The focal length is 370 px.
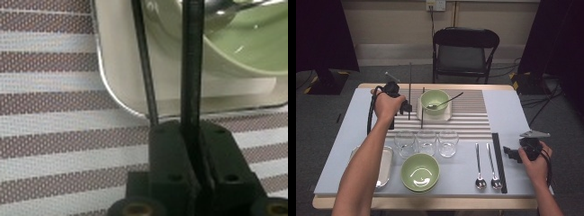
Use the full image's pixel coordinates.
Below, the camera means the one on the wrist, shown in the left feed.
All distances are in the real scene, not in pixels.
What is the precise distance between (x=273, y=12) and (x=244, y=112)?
7.0 centimetres

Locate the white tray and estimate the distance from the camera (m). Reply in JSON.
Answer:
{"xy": [118, 85], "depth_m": 0.217}

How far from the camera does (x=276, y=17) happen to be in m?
0.248

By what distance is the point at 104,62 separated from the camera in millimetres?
215

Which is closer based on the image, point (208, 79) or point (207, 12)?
point (207, 12)

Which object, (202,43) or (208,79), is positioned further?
(208,79)

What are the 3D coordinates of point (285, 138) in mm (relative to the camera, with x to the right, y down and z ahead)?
(106, 23, 273)

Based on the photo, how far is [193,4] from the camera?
9.2 cm

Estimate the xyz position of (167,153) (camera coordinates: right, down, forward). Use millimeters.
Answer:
(6, 11, 91)

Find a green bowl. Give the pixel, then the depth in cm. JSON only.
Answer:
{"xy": [285, 38], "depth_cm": 23.2}

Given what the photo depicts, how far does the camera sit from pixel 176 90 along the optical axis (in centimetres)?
23.3

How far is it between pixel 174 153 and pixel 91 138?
0.124m

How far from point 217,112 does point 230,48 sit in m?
0.047

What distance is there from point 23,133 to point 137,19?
8.9cm

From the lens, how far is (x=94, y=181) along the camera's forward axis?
0.205 m

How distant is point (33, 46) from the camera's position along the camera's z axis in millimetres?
204

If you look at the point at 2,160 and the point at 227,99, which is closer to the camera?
the point at 2,160

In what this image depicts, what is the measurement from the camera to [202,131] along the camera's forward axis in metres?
0.106

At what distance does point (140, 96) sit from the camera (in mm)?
223
